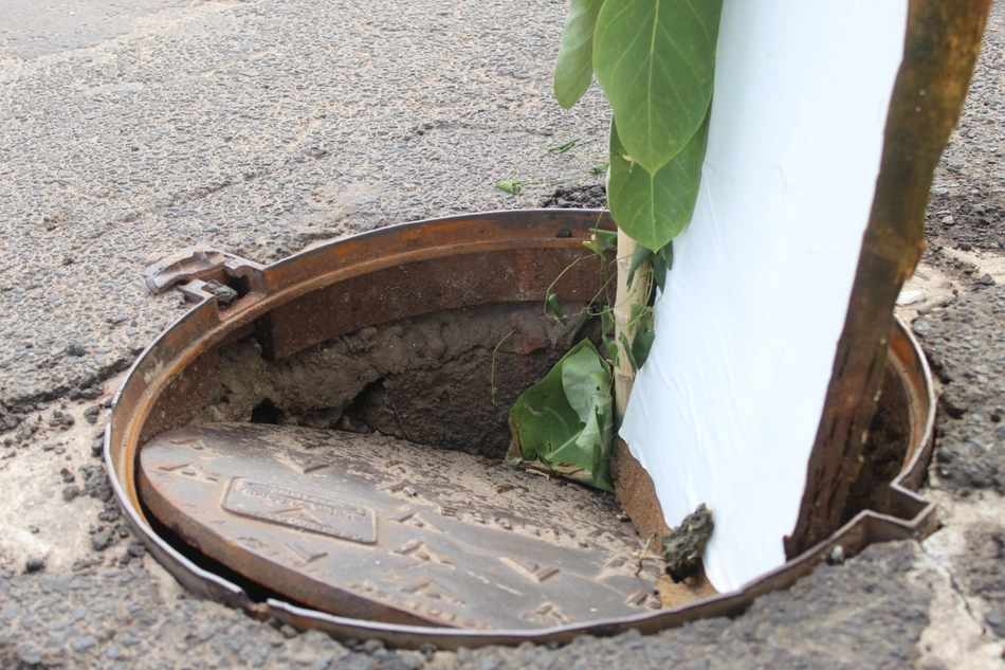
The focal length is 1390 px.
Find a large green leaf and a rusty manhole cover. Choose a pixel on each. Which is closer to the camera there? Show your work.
Large green leaf: pixel (567, 419), depth ≈ 135.9 cm
Rusty manhole cover: pixel (394, 529), depth ≈ 105.0 cm
Comparison: 105.0 < 135.9
Answer: rusty manhole cover
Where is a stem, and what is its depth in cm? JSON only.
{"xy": [624, 321], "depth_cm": 123.0}
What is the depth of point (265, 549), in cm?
98.6
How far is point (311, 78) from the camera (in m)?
1.68
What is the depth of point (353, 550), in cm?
100.5
